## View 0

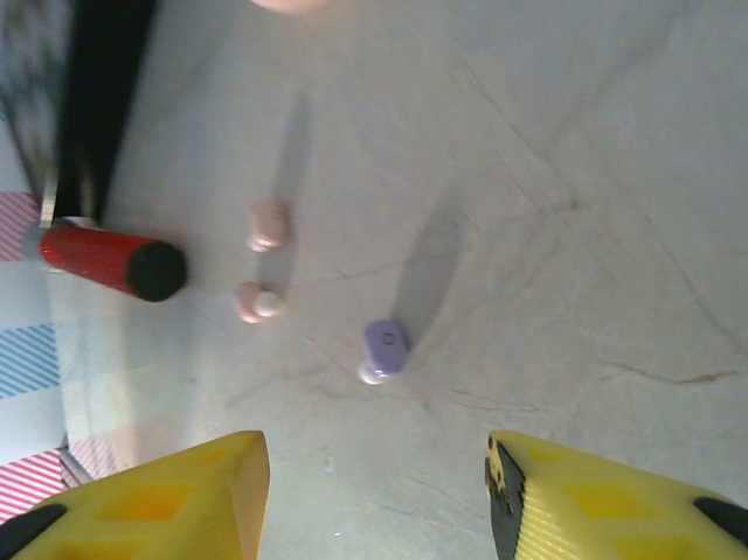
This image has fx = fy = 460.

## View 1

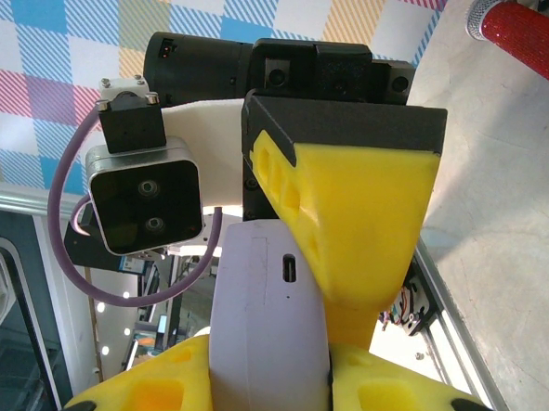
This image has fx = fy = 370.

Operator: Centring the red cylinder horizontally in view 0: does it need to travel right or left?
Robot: right
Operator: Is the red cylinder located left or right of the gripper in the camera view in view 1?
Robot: right
